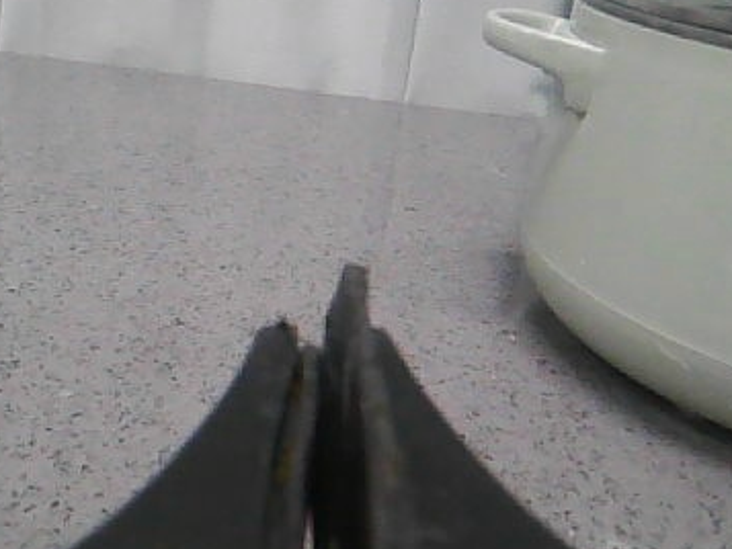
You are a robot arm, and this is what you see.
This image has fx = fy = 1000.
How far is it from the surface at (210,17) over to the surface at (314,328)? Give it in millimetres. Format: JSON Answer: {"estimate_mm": 435}
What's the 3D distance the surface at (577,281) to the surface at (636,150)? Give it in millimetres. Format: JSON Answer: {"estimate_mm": 54}
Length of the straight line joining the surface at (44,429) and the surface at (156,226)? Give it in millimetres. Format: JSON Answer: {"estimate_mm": 176}
